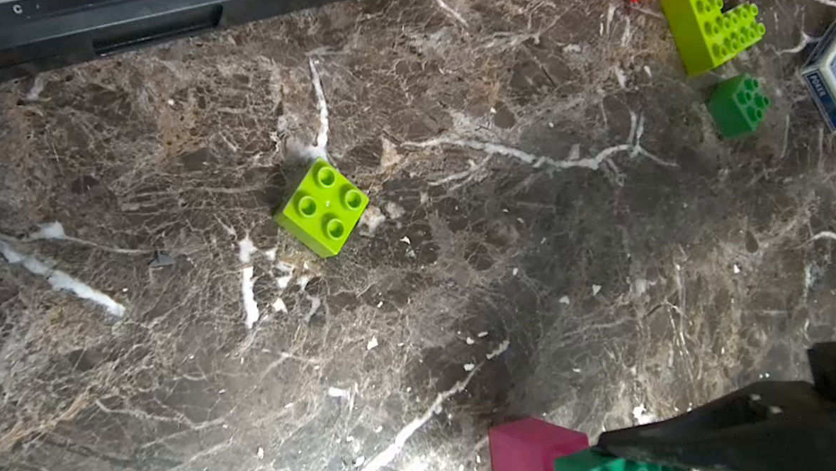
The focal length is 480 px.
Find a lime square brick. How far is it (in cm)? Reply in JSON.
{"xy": [319, 215], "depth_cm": 21.8}
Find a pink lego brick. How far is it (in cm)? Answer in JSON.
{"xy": [531, 442], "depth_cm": 23.2}
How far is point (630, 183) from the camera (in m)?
0.329
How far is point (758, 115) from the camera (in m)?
0.365
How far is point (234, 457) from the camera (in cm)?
21.0
